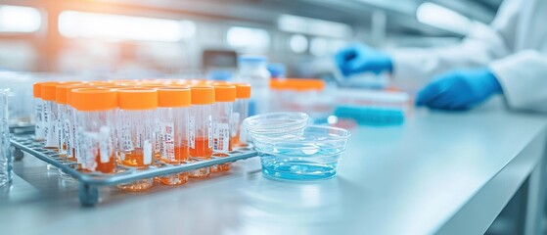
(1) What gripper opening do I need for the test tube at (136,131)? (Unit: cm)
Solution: 3.4 centimeters.
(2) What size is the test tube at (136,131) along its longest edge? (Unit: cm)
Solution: 9.4 centimeters.
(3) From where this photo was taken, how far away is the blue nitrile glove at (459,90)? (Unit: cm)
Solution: 118.1 centimeters.
